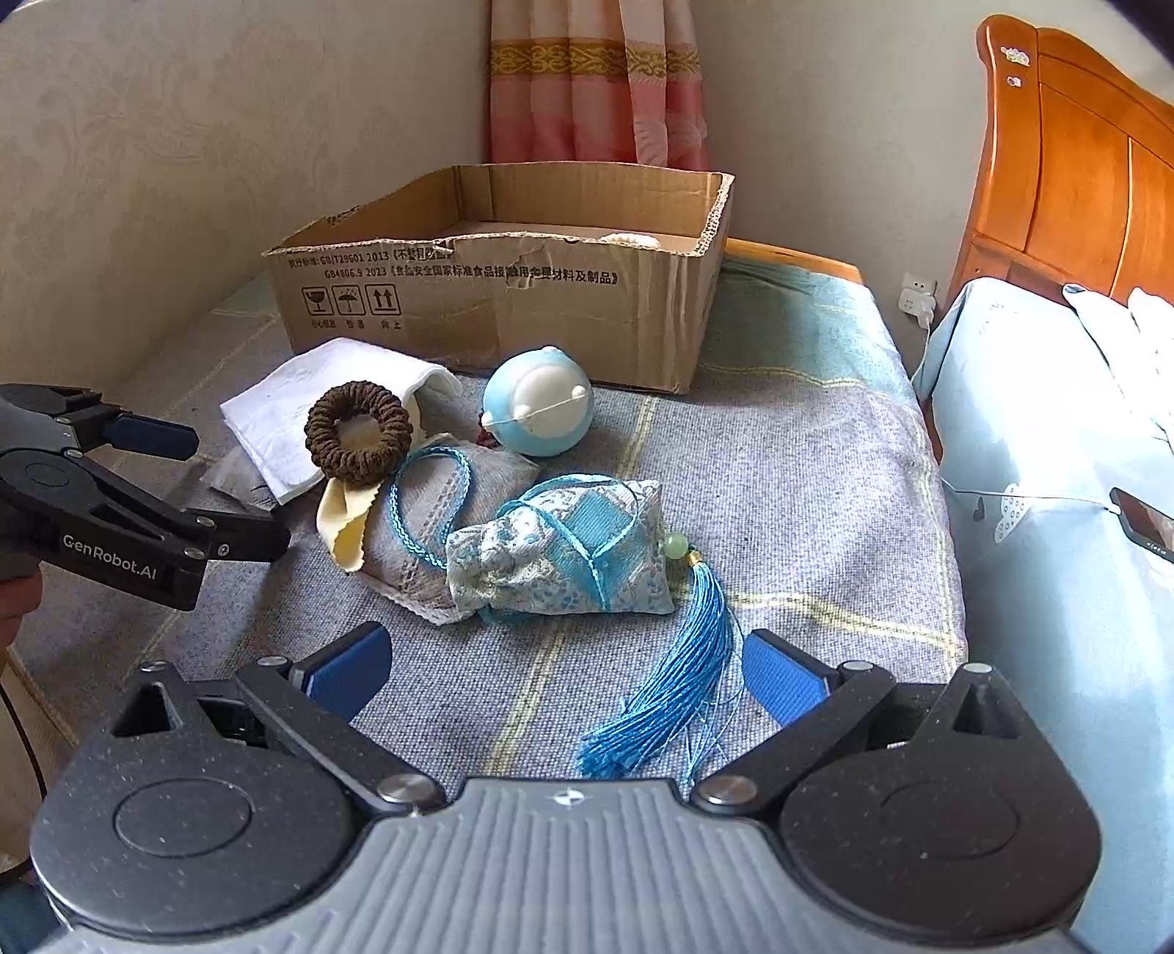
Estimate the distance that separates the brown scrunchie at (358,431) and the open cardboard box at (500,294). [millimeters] Close to 96 mm.
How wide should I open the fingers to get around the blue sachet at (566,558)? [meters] 0.05 m wide.
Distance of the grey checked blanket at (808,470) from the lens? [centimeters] The depth is 23 cm.
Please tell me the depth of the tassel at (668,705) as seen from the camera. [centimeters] The depth is 15 cm.
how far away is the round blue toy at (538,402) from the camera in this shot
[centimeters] Approximately 21 cm.
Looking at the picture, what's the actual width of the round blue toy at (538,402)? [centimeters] I'd estimate 5 cm.
